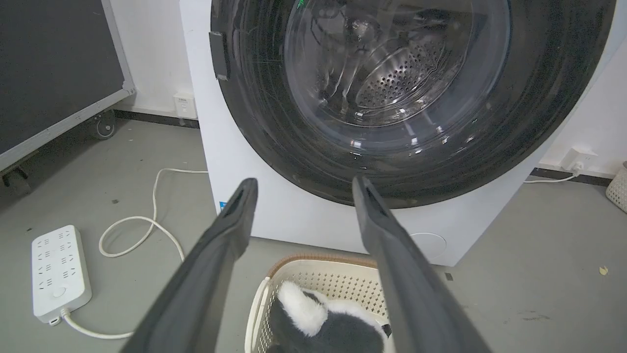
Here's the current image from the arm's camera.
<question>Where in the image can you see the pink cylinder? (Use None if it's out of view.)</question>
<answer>None</answer>
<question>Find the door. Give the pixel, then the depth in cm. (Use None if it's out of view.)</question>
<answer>(264, 137), 39.8 cm</answer>
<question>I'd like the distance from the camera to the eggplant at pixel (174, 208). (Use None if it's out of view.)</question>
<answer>None</answer>
